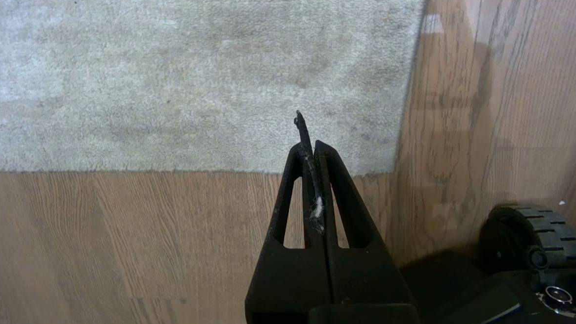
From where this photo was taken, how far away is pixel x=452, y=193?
Approx. 514 millimeters.
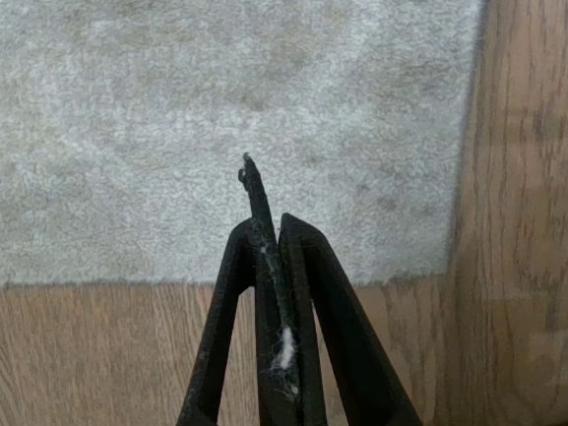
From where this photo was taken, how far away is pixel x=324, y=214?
Approx. 455 millimeters.
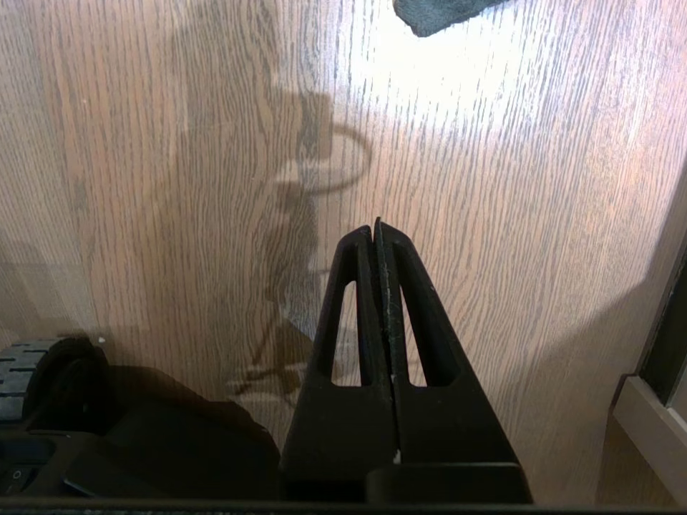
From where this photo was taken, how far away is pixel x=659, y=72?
Approx. 403 millimeters.
